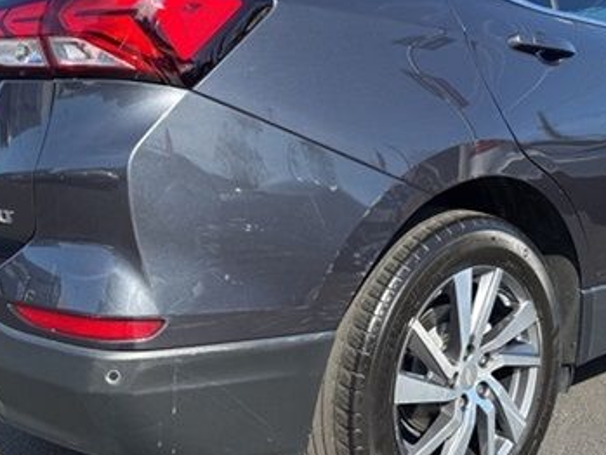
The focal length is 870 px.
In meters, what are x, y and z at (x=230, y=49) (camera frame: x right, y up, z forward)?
(-0.15, 0.38, 1.84)

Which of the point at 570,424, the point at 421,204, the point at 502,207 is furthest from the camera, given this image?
the point at 570,424

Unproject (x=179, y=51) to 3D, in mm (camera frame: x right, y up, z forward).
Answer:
(-253, 363, 1797)

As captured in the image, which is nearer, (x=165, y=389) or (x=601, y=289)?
(x=165, y=389)

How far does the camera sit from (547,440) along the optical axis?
9.92 ft

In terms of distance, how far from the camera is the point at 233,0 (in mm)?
1864

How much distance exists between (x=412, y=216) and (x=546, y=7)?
0.88m

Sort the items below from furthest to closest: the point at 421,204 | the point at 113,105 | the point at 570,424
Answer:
the point at 570,424 → the point at 421,204 → the point at 113,105

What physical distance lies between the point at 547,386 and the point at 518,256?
1.45 ft

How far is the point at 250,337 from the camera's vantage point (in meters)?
1.93

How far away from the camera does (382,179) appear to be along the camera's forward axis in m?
2.03

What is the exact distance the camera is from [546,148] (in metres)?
2.42

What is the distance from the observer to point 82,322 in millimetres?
1824

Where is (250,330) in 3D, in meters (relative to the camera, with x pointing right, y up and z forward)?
(-0.11, -0.22, 1.92)

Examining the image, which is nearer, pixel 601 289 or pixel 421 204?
pixel 421 204

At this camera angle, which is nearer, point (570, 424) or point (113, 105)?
point (113, 105)

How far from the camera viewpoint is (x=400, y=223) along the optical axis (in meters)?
2.09

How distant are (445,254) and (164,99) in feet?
2.72

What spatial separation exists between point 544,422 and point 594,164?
0.79 m

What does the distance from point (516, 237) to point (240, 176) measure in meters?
0.94

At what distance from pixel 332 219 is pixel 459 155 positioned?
1.42ft

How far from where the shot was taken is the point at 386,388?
2.13 metres

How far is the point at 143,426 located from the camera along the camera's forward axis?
1885 mm
